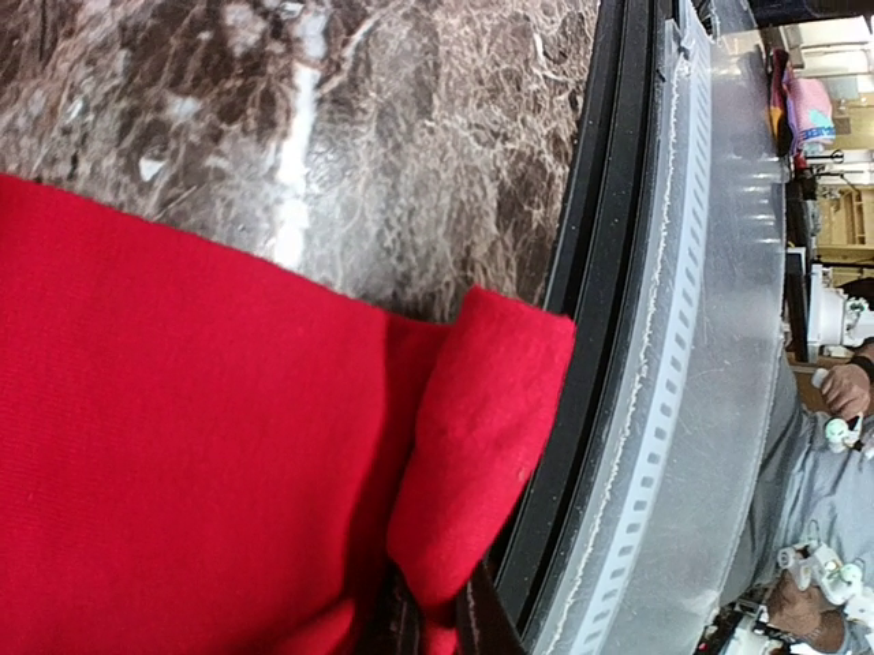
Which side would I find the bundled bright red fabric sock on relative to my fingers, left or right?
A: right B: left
B
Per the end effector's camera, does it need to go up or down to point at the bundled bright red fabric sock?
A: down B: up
B
